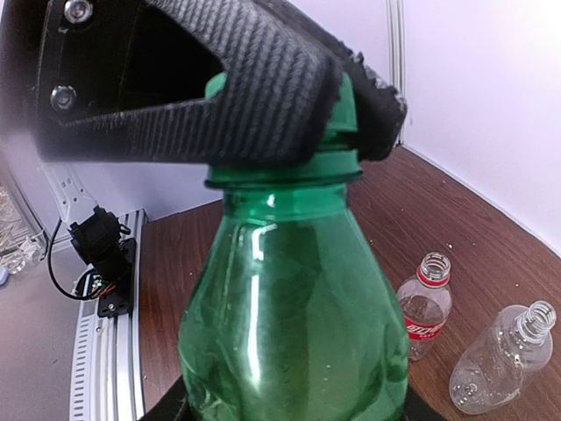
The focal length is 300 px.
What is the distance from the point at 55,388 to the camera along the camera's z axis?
30.2cm

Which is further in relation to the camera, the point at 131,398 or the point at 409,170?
the point at 409,170

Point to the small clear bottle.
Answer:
(423, 303)

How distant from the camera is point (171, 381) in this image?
32.7 centimetres

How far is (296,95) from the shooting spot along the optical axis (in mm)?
35

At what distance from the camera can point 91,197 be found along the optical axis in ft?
1.302

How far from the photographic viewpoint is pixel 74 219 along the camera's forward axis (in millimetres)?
377

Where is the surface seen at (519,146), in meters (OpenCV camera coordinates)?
(0.452, -0.121, 0.440)

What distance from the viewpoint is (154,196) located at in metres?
0.683

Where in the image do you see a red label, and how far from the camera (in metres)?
(422, 331), 0.261 metres

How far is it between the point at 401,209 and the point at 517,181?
0.259 metres

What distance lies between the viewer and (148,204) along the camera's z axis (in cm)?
68.8

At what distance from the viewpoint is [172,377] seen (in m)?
0.332

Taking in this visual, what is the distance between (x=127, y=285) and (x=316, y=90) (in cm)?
53.5

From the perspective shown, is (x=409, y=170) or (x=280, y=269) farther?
(x=409, y=170)

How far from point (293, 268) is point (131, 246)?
23.46 inches

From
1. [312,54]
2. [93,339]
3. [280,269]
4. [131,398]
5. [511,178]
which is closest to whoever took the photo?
[312,54]

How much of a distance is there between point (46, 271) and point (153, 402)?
0.452 meters

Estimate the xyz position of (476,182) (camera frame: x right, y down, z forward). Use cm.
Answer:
(43.7, -5.9, 58.1)
